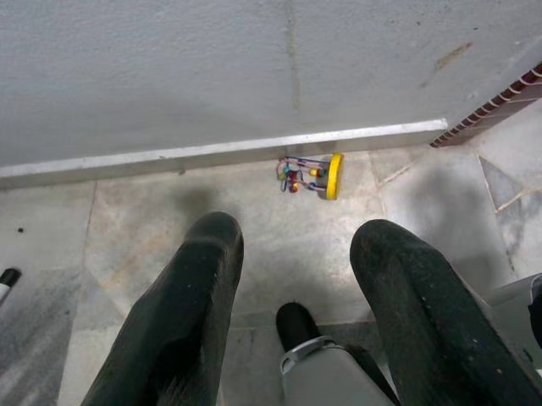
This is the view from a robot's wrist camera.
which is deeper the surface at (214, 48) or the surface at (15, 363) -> The surface at (15, 363)
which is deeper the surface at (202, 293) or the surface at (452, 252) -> The surface at (452, 252)
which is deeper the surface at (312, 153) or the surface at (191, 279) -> The surface at (312, 153)
